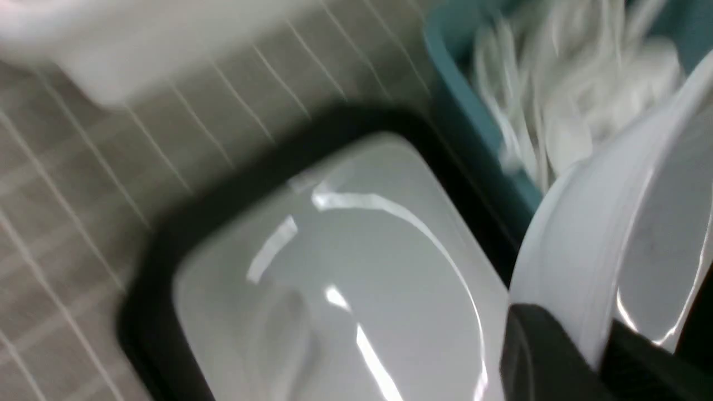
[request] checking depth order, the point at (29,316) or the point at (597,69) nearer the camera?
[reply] The point at (29,316) is nearer the lens.
